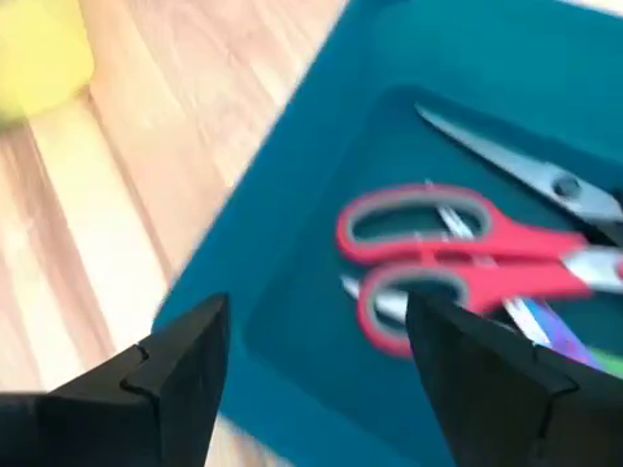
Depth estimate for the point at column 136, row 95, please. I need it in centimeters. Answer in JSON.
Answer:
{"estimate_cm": 24.7}
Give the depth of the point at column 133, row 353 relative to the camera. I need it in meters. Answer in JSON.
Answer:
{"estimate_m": 0.068}
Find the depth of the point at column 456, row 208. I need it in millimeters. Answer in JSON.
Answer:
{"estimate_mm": 197}
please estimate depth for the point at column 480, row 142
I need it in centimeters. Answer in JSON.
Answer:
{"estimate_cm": 20.7}
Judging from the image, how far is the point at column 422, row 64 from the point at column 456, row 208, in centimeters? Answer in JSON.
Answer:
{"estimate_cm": 7.0}
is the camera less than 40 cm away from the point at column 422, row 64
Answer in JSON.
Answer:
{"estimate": true}
